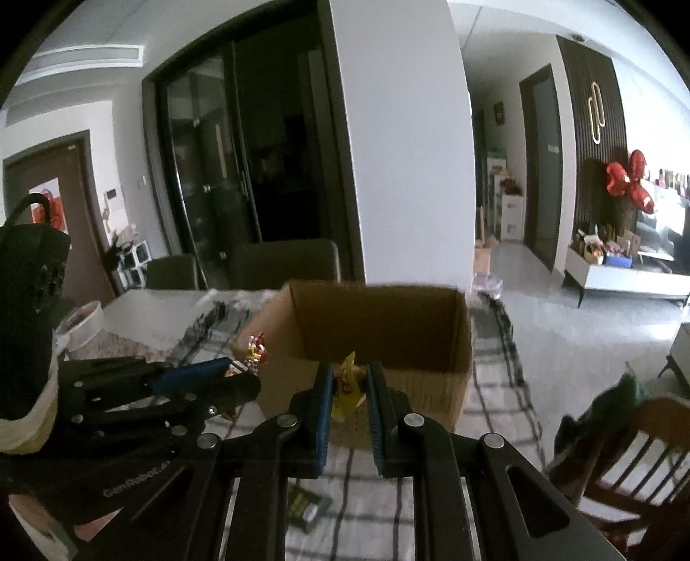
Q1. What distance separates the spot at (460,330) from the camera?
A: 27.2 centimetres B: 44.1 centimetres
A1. A

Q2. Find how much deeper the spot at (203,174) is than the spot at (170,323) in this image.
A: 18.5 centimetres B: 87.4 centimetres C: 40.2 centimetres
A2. B

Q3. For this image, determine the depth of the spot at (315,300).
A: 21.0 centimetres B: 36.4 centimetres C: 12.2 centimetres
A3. B

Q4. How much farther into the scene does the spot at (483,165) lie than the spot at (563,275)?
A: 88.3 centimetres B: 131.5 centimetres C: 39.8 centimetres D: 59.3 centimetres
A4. B

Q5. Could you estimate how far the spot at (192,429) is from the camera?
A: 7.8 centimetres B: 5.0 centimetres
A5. A

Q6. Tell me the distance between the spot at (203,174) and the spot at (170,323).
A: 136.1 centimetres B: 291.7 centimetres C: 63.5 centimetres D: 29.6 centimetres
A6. A

